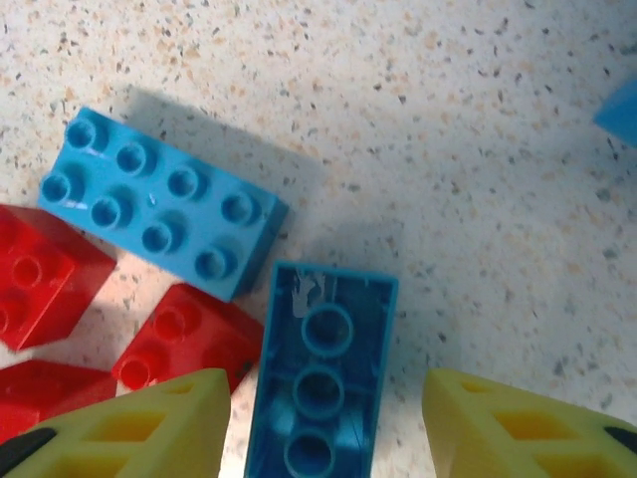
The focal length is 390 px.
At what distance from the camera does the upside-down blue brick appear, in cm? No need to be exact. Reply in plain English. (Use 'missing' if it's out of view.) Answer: The depth is 10 centimeters.
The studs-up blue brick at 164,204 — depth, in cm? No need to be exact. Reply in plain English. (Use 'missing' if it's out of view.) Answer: I'd say 11 centimeters.
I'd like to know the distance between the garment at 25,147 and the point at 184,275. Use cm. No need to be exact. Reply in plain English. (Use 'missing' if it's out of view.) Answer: missing
